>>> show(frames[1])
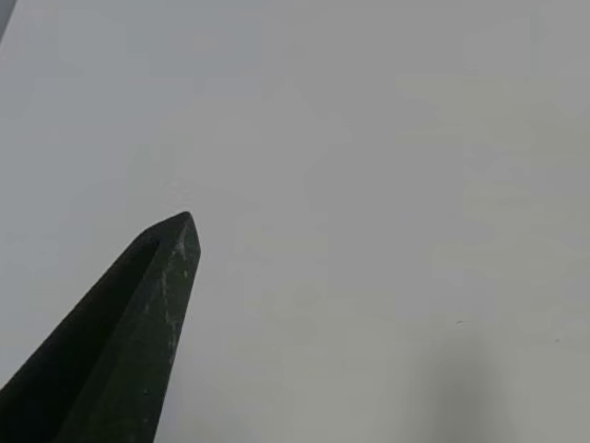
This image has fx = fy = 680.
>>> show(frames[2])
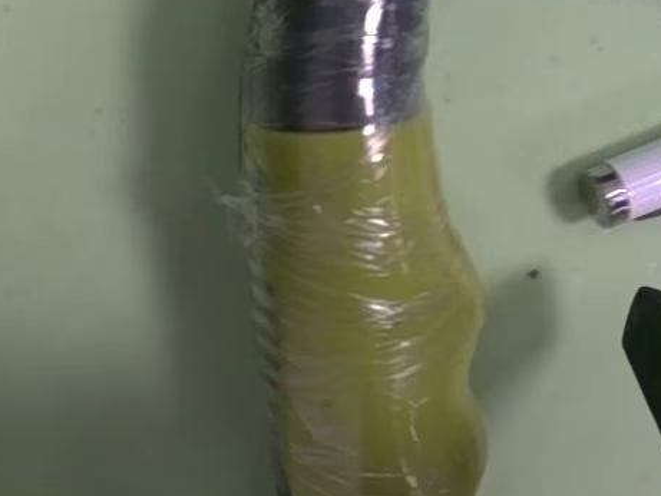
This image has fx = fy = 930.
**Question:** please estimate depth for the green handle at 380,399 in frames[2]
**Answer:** 11.2 centimetres

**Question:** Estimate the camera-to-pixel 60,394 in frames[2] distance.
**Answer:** 13.4 centimetres

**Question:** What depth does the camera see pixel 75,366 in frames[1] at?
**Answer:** 8.9 centimetres

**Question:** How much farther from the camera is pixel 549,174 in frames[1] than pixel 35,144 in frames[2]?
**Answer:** 12.4 centimetres

